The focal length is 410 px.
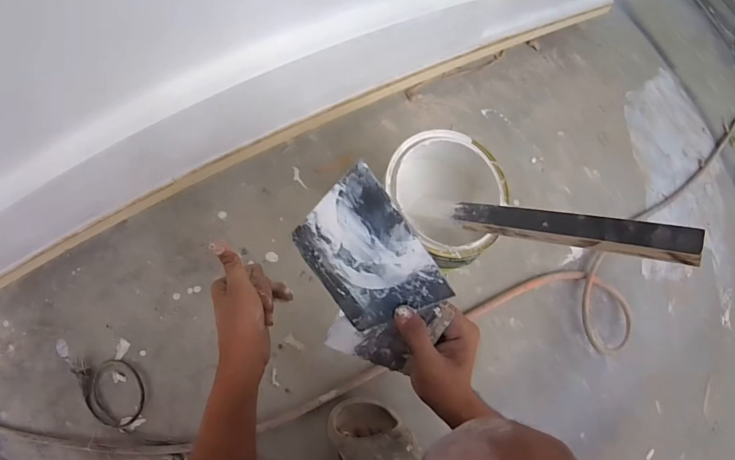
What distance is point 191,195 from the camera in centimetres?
64.4

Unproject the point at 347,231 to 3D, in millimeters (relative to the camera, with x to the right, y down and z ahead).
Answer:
(-19, 2, 387)

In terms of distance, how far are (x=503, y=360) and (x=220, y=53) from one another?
63.6 centimetres

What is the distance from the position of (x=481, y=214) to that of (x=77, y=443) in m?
0.71

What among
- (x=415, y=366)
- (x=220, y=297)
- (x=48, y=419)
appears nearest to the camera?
(x=415, y=366)

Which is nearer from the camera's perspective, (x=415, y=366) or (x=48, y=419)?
(x=415, y=366)

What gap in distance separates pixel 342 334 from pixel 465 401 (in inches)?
5.71

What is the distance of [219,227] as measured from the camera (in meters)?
0.64

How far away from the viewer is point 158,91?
422mm

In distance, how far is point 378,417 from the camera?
1.887 ft

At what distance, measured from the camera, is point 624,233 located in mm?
360

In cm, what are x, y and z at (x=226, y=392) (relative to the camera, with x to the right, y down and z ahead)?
(-13.6, 16.5, 37.3)

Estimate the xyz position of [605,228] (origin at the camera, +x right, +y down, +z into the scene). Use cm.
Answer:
(25.1, 0.2, 38.0)

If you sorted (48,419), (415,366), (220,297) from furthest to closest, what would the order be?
1. (48,419)
2. (220,297)
3. (415,366)

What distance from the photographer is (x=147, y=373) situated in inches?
21.88

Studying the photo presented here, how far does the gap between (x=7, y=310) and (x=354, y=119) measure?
29.20 inches

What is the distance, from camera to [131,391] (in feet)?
1.77

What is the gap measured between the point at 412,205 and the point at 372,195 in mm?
228

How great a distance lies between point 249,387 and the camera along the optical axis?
39.7cm

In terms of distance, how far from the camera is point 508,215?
467mm

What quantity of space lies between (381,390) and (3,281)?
0.63m

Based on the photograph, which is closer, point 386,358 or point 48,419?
point 386,358

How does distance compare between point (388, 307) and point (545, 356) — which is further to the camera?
point (545, 356)
